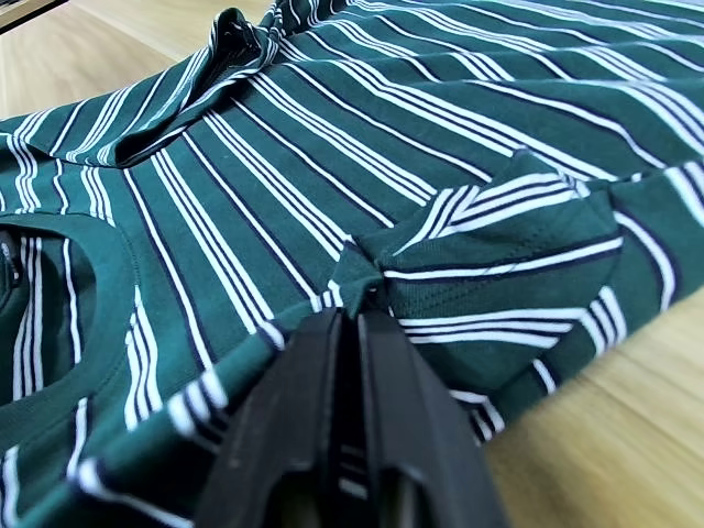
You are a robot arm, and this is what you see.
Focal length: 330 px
Do you have the cloth in sight? Write 1 for yes and 0 for no.
1
Looking at this photo, is point (255, 235) or point (545, 374) farther from where the picture was taken? Reply in plain English.
Between point (255, 235) and point (545, 374), the more distant from the lens is point (255, 235).
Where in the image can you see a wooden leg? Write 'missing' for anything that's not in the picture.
missing
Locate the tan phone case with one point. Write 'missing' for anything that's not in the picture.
missing
Pick the nearer of point (308, 284) and point (102, 481). Reply in plain English.
Comparing point (308, 284) with point (102, 481), the nearer to the camera is point (102, 481).
